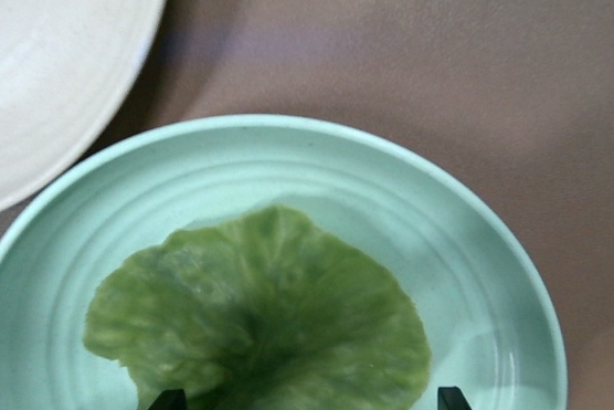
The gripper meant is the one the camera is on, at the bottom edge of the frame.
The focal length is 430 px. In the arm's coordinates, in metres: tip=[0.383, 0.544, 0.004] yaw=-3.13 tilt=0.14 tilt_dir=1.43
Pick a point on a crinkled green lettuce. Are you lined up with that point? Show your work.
Crinkled green lettuce: pixel (290, 338)
Going straight down, the gripper lands at: (313, 393)
Offset right in the image ≈ -0.007 m
Offset up in the image ≈ 0.027 m
Image right, in the arm's axes = (cos(yaw), sin(yaw)) = (cos(-3.13), sin(-3.13)) = (-1.000, -0.012)
Image up, in the arm's axes = (-sin(yaw), cos(yaw)) = (0.012, -1.000)
Move = offset right × image right + offset up × image up = -0.007 × (-1.000, -0.012) + 0.027 × (0.012, -1.000) = (0.007, -0.027) m
New position = tip + move = (0.383, 0.544) + (0.007, -0.027) = (0.390, 0.517) m
Distance to move = √(0.007² + (-0.027)²) = 0.028 m
Lined up (within 0.02 m)? 0.028 ≥ 0.02, so no
